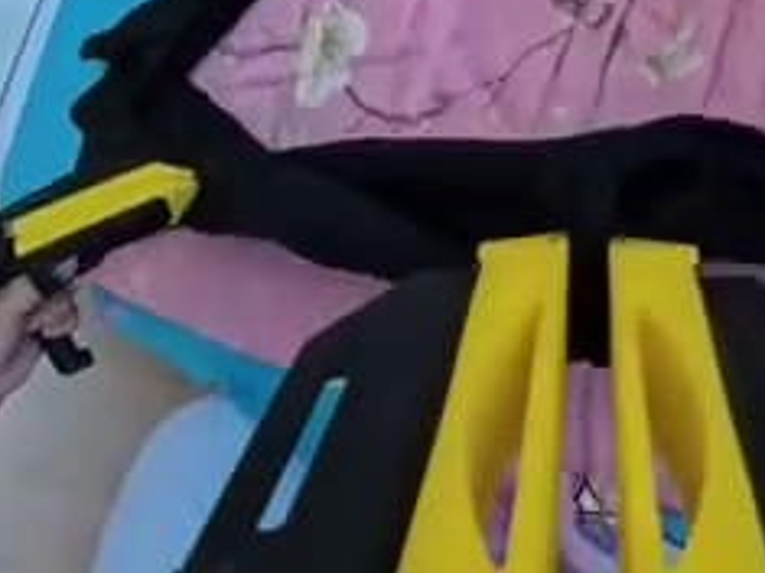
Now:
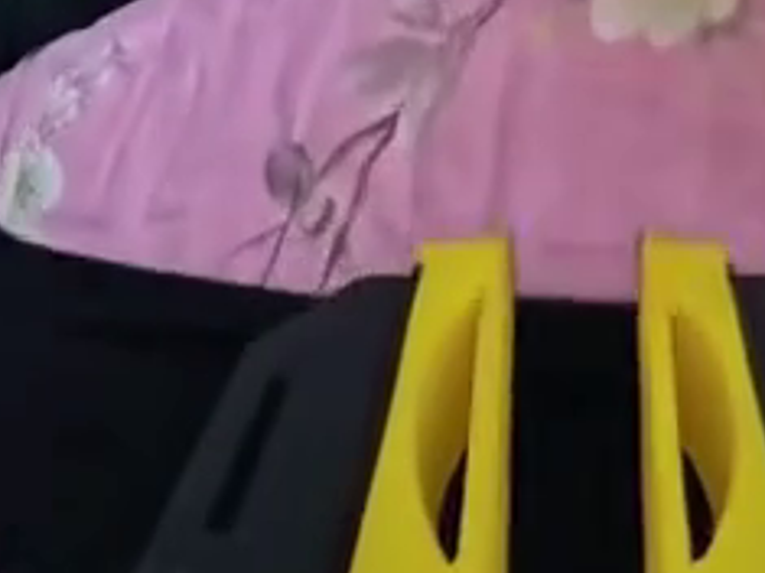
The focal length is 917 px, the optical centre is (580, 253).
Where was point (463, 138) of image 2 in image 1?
out of view
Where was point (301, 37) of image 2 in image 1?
out of view
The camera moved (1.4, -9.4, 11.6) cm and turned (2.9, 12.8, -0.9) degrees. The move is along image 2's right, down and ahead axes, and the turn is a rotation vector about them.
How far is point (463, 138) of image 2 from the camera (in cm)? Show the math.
In image 1: out of view, so can't triangulate
Estimated depth ~ 36.8 cm
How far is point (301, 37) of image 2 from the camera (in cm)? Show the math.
In image 1: out of view, so can't triangulate
Estimated depth ~ 45.5 cm
